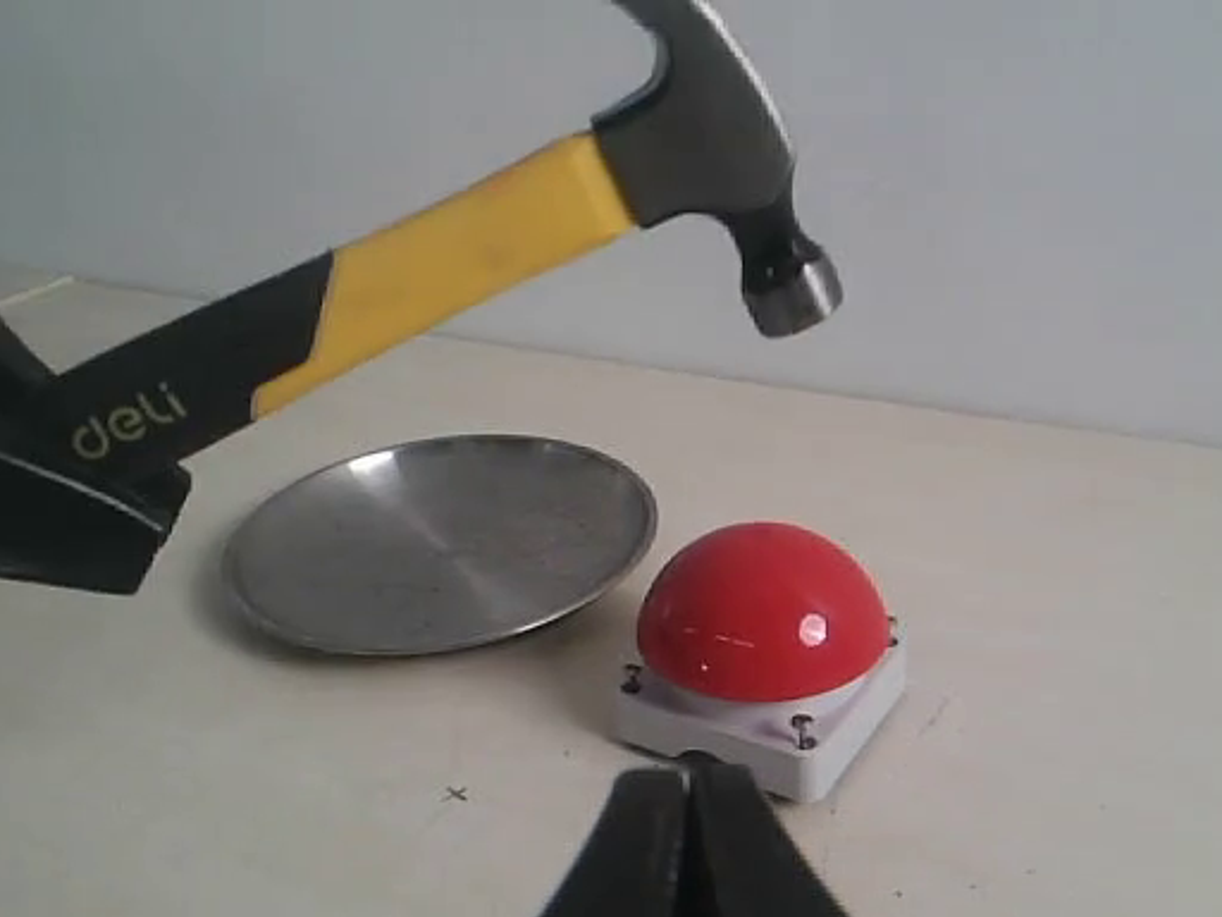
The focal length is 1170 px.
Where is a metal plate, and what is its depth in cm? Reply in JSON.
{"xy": [440, 540], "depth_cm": 58.5}
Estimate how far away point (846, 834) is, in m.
0.40
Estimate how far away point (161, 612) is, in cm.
54.4
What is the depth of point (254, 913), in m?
0.38
